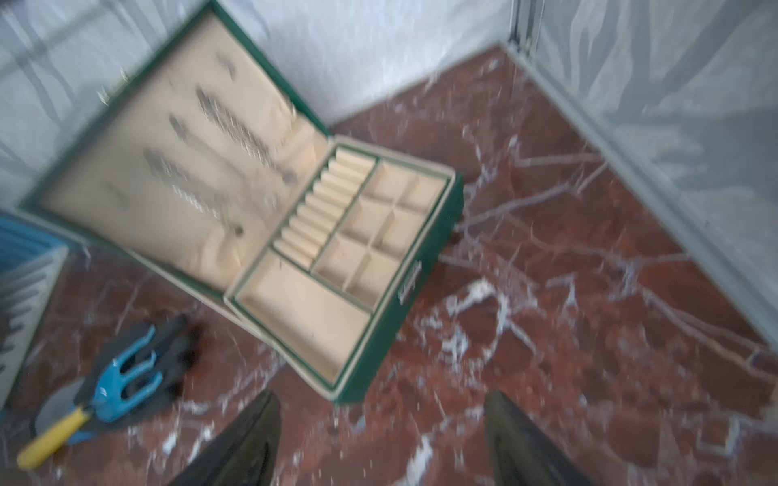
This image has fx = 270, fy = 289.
### how far is the jewelry box at (303, 311) off the gripper centerline, left or right? A rough figure will do.
left by 8 cm

### How far to go forward till I'm level with the jewelry box at (303, 311)? A rough figure will do.
16 cm

